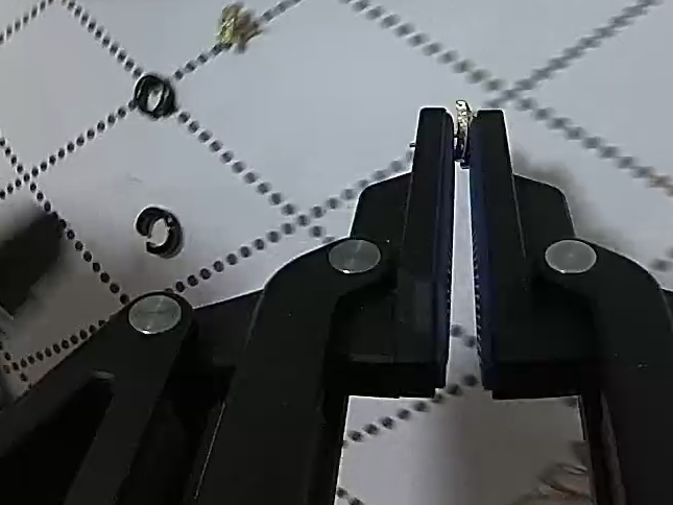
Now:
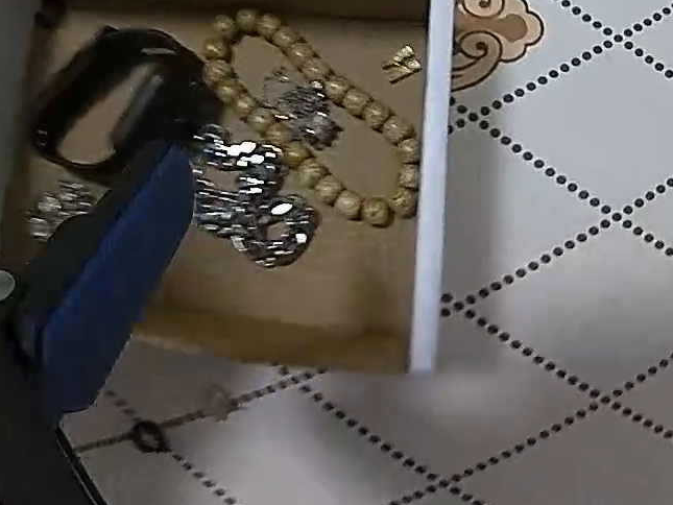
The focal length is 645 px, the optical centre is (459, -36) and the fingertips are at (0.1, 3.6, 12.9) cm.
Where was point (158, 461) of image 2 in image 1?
[164, 127]
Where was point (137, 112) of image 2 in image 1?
out of view
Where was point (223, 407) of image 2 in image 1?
[241, 33]
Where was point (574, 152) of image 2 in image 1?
out of view
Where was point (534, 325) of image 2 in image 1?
out of view
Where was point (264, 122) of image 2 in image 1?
out of view
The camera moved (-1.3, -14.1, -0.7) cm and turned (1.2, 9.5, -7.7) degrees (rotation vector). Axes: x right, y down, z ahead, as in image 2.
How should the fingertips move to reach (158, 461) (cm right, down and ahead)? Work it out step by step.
Same point in image 1: (164, 127)
Lens distortion: too large to triangulate
Estimated depth ≈ 16.1 cm
Right of the camera ≈ -10.9 cm
Down from the camera ≈ 18.0 cm
From the fingertips = (right, down, depth) − fingertips = (-10.9, 18.0, 16.1) − (0.1, 3.6, 12.9) = (-11.0, 14.4, 3.2) cm
Is that point where the fingertips would close? no
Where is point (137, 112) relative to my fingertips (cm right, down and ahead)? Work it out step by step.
Same point in image 1: out of view, so can't triangulate
Estimated depth ≈ 18.7 cm
Right of the camera ≈ -10.5 cm
Down from the camera ≈ 4.8 cm
From the fingertips = (right, down, depth) − fingertips = (-10.5, 4.8, 18.7) − (0.1, 3.6, 12.9) = (-10.6, 1.2, 5.8) cm
Is that point where the fingertips would close? no
